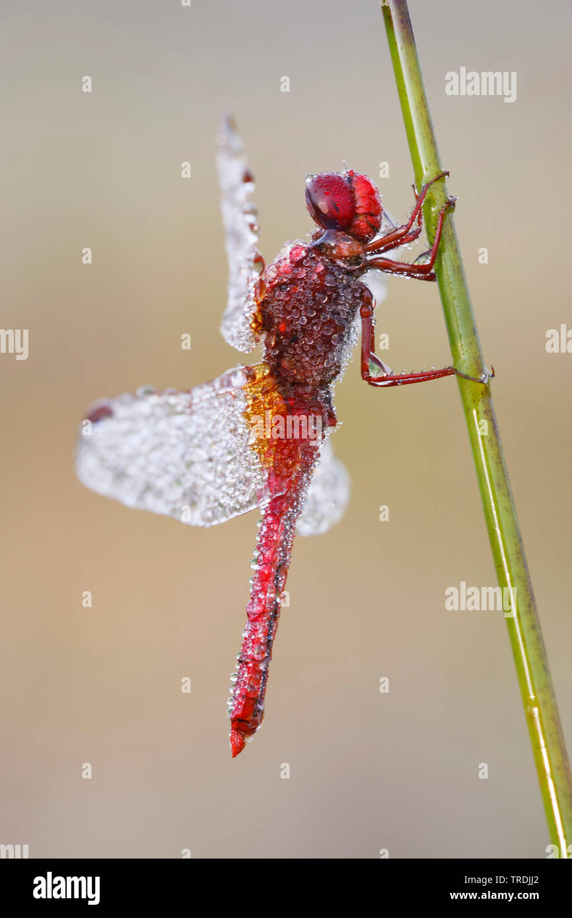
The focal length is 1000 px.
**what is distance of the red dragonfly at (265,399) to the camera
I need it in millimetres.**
Around 68 mm

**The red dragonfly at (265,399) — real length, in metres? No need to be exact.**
Around 0.04 m

